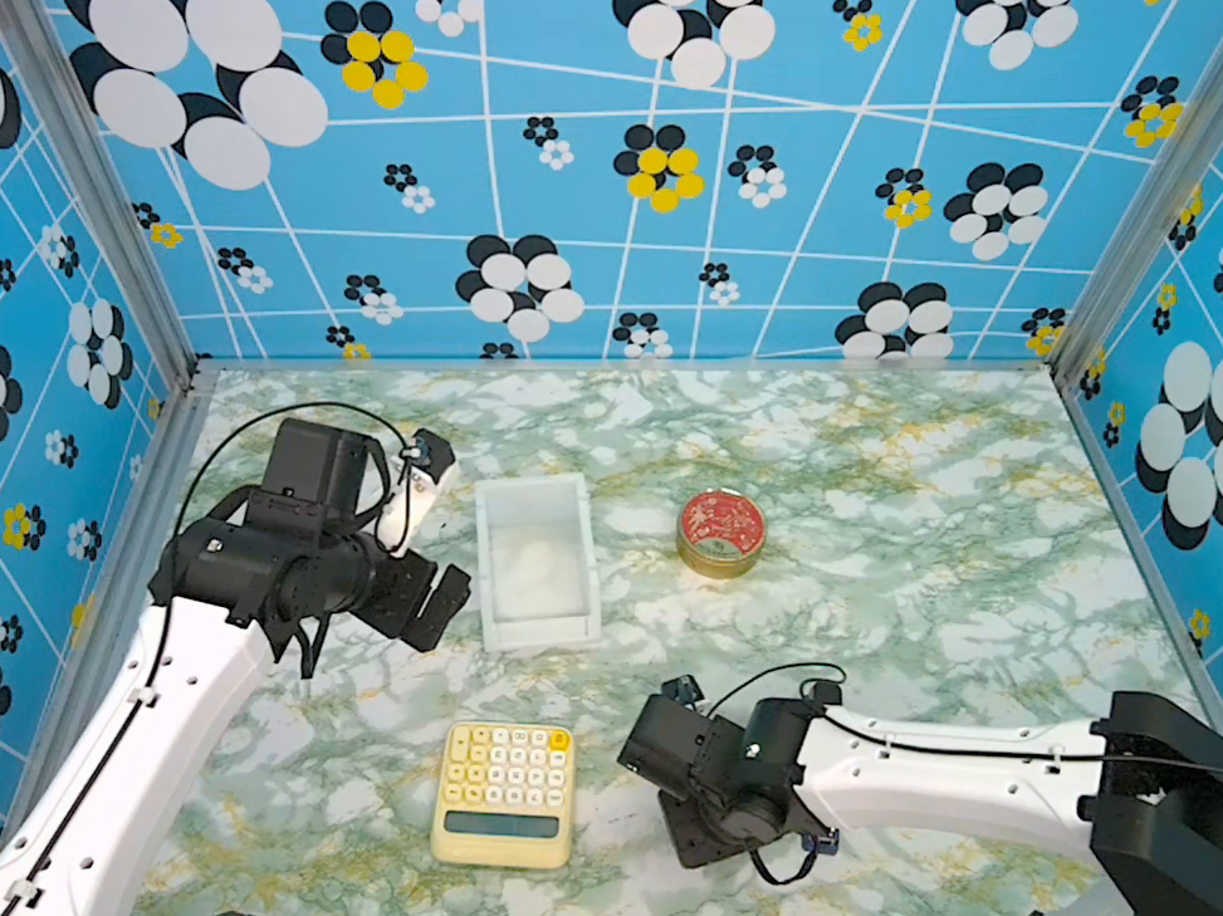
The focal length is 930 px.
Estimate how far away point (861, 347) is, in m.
1.252
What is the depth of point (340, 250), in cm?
112.9
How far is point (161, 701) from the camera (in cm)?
46.6
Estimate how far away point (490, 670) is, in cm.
95.3
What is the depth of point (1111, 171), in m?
1.035
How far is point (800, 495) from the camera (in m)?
1.094
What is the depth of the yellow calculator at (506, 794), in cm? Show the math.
True size ≈ 12.7 cm
Edges: (438, 789), (575, 798)
Size in pixels = √((575 - 438)² + (798 - 789)²) = 137 px
Distance from the camera = focal length · true size / size in pixels = 930 · 12.7 / 137 = 86.2 cm
